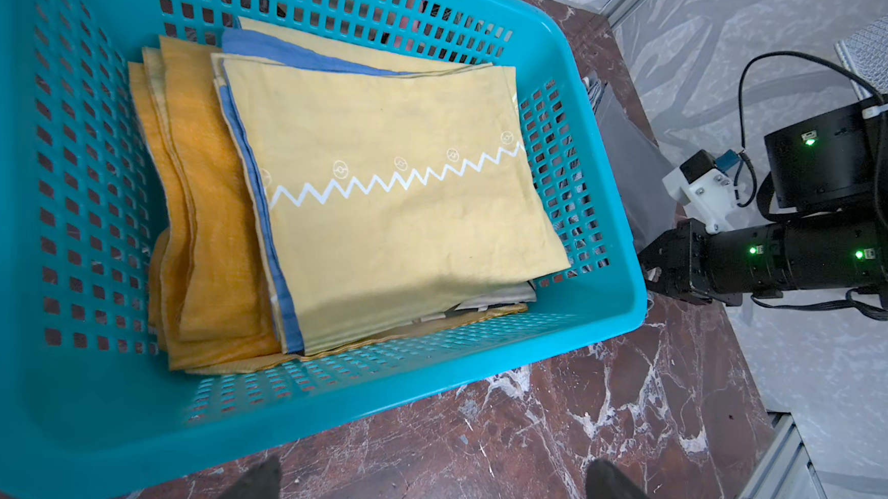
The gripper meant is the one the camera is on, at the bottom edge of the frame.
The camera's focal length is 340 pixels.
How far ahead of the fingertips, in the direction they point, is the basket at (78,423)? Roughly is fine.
21 mm forward.
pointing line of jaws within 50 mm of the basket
no
